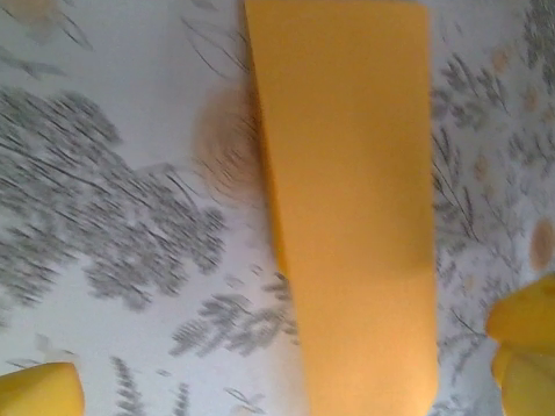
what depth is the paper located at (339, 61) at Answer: 18.0 centimeters, roughly.
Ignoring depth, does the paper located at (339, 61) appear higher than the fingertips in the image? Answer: Yes.
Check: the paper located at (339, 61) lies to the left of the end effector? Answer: no
